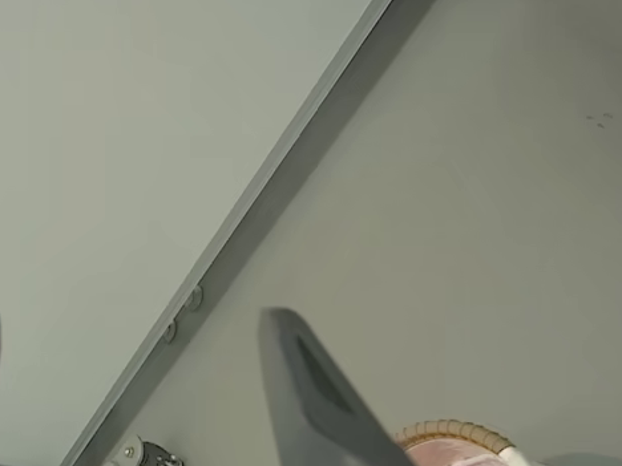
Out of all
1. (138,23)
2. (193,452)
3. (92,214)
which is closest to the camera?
(138,23)

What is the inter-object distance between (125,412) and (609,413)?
715 mm

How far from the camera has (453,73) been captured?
738 millimetres

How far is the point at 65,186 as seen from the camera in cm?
70.5

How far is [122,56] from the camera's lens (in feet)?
2.152

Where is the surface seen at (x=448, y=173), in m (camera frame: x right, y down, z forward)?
(0.125, -0.056, 0.700)

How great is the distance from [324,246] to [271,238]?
0.107 m

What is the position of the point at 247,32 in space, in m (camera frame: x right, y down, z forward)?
(-0.065, -0.208, 0.701)

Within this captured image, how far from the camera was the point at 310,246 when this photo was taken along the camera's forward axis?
0.816 metres

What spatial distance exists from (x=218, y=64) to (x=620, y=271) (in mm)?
403

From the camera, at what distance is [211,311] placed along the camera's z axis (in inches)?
36.41

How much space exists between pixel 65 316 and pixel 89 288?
54 millimetres

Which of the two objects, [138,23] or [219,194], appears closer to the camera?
[138,23]

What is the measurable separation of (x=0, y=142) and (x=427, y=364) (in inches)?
18.72

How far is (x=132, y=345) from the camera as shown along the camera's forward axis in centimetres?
87.6

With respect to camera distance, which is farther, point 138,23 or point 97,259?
point 97,259

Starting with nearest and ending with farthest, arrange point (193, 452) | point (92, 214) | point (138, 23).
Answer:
point (138, 23), point (92, 214), point (193, 452)

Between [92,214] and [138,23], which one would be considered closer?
[138,23]

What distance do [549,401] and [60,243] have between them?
0.514 m

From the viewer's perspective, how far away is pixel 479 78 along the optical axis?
71.3 centimetres

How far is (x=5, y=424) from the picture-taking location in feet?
2.844

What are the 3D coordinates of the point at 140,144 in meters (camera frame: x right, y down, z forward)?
(-0.185, -0.101, 0.717)

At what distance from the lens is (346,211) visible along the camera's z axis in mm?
791
